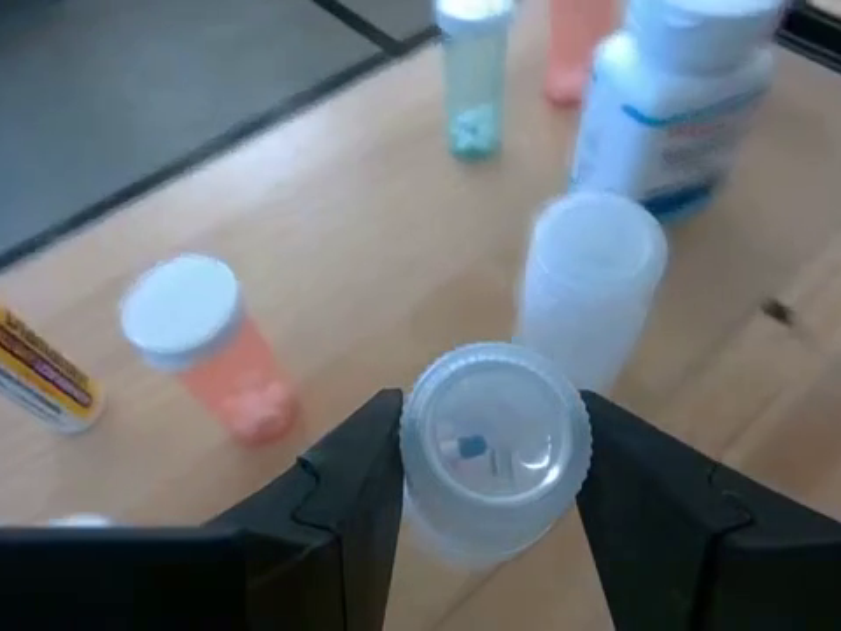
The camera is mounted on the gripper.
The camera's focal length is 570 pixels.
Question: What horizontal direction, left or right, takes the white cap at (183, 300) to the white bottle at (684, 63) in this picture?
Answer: right

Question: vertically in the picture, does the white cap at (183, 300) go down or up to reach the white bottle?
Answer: up

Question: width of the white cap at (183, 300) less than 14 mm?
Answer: No

